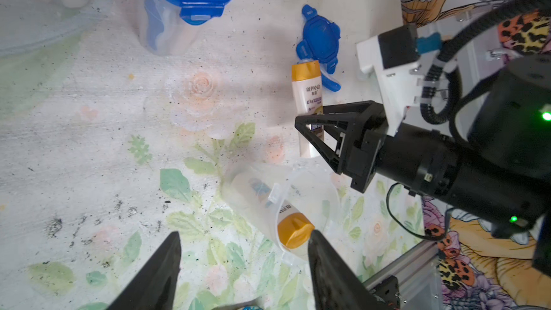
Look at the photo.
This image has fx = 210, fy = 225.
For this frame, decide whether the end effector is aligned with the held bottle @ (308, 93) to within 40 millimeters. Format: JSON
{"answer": false}
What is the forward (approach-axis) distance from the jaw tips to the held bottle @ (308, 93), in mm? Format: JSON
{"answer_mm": 195}
